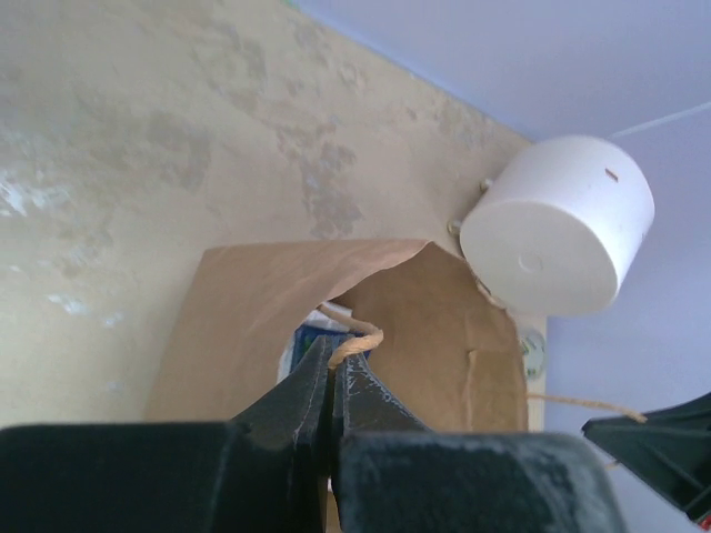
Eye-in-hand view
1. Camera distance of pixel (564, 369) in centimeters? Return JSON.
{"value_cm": 88.8}
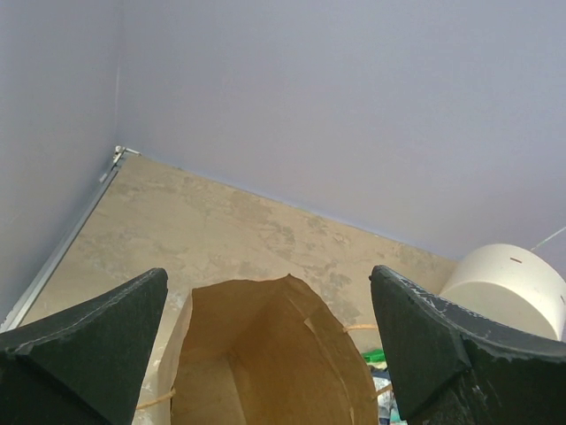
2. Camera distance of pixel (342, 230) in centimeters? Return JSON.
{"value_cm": 95.1}
